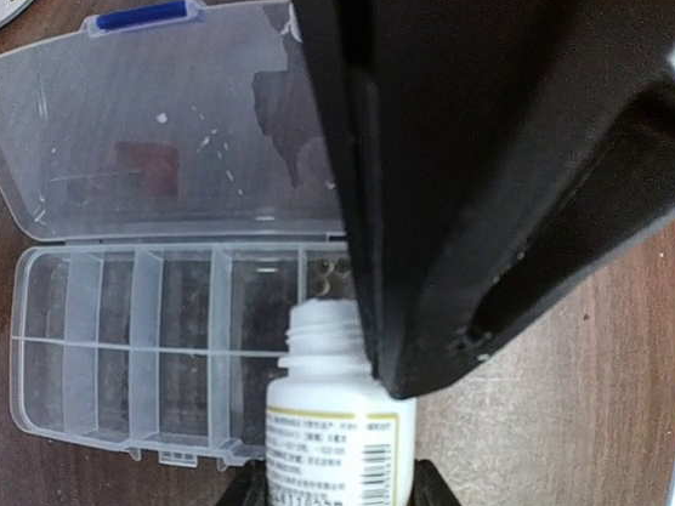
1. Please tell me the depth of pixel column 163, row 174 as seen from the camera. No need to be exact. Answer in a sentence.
From where the picture was taken, pixel column 163, row 174 is about 117 mm away.
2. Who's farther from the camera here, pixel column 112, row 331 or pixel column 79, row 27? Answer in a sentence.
Depth comparison of pixel column 112, row 331 and pixel column 79, row 27: the farther is pixel column 79, row 27.
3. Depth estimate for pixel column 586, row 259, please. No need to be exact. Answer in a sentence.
Pixel column 586, row 259 appears at a camera distance of 51 mm.
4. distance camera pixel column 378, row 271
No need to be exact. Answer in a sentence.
From where the picture was taken, pixel column 378, row 271 is about 47 mm away.
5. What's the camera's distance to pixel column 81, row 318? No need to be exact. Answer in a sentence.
From where the picture was taken, pixel column 81, row 318 is about 126 mm away.
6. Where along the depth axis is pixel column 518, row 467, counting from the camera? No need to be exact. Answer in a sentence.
The z-distance from the camera to pixel column 518, row 467 is 117 mm.
